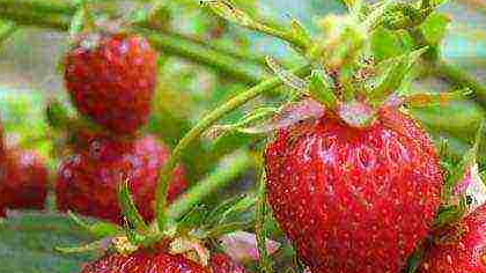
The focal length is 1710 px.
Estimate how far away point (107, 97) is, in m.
0.371
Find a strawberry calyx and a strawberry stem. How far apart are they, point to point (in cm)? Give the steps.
Strawberry calyx: at (181, 234), depth ≈ 31.1 cm
Strawberry stem: at (198, 134), depth ≈ 29.4 cm
Gap in the image plane ≈ 1.7 cm
Depth gap = 31.1 − 29.4 = 1.7 cm
Total distance = √(gap in the image plane² + depth gap²) = √(1.7² + 1.7²) = 2.4 cm
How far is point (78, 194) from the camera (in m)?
0.385
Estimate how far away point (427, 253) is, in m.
0.308
